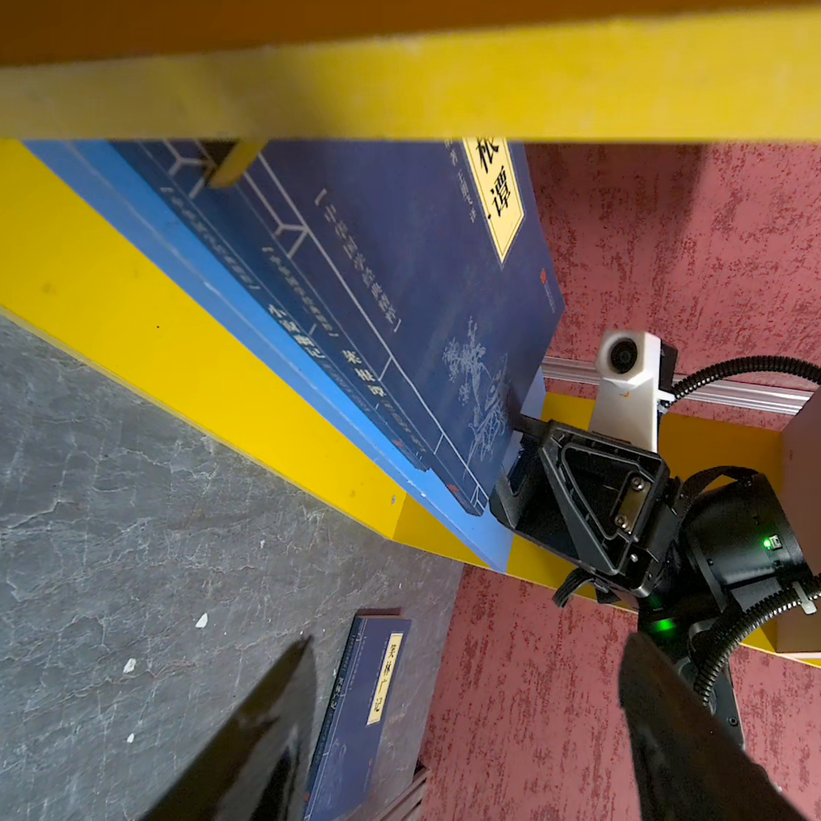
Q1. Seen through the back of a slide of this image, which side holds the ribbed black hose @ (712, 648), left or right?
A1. Left

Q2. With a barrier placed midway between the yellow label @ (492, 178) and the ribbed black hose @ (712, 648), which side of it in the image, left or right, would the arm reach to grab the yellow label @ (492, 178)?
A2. Left

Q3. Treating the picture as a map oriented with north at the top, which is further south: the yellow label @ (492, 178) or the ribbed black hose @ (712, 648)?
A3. The ribbed black hose

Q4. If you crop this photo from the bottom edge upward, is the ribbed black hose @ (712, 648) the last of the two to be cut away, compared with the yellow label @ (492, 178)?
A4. No

